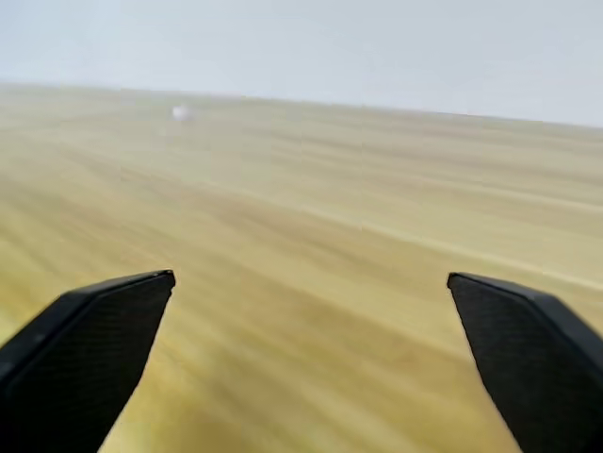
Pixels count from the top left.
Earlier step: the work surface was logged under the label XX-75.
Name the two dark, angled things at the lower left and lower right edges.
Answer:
Gripper fingers
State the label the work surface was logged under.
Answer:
The work surface was logged under the label XX-75.
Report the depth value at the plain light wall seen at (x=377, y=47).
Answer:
478 millimeters
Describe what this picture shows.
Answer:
Two black gripper fingers reach in over a blurry, light wood-grain surface with a small white spot far off and a plain pale background behind it.
